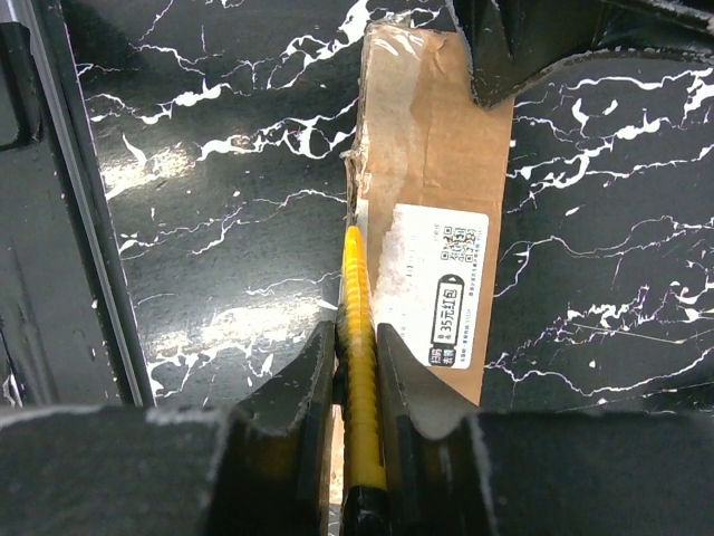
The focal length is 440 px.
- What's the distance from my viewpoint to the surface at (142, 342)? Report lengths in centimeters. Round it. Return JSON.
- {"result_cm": 28}
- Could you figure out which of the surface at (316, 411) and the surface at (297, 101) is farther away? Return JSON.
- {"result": "surface at (297, 101)"}
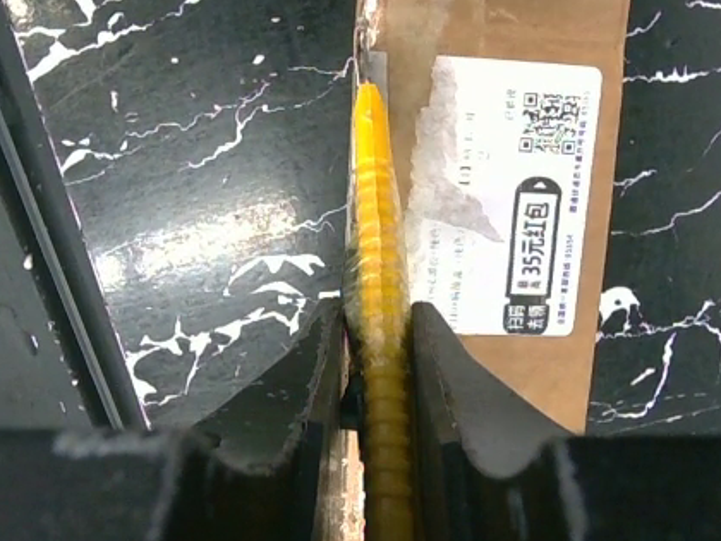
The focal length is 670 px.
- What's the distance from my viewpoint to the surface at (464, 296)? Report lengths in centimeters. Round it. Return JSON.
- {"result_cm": 19}
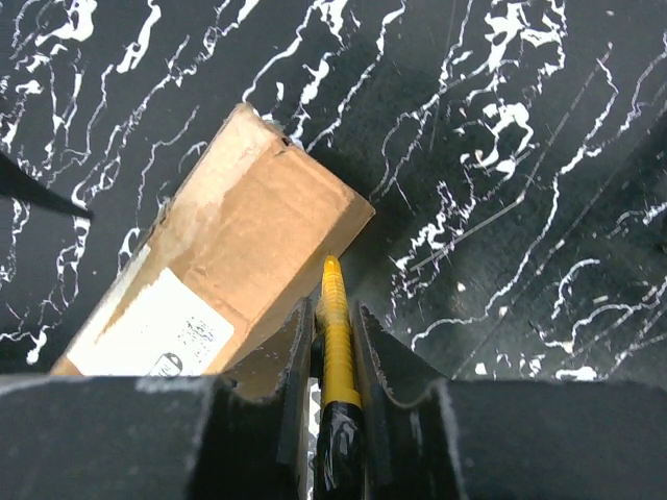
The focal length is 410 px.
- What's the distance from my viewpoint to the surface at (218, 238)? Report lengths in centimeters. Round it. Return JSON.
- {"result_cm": 19}
